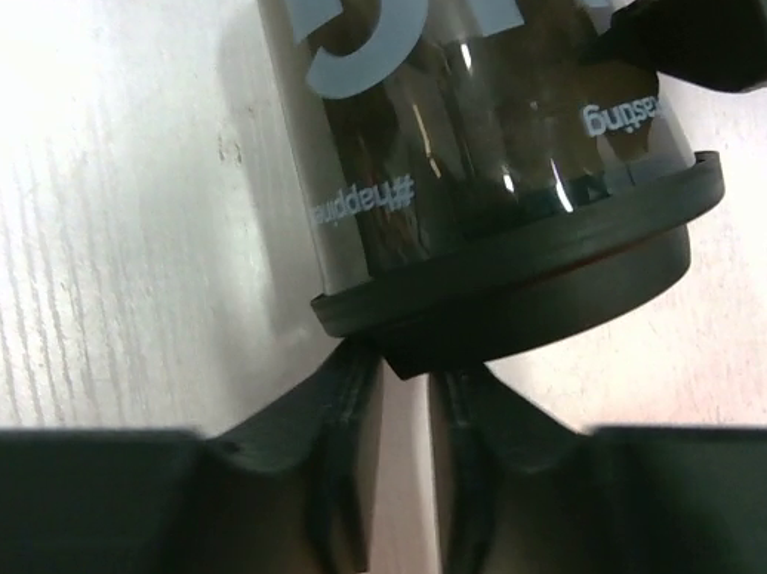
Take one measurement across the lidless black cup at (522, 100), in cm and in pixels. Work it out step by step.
Actual size ~ 7.5 cm
Edges: (291, 144), (657, 75)
Size in pixels = sqrt((657 - 291)**2 + (144 - 75)**2) = 372 px
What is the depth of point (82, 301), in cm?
14.6
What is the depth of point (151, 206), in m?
0.15
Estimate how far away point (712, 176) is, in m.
0.11
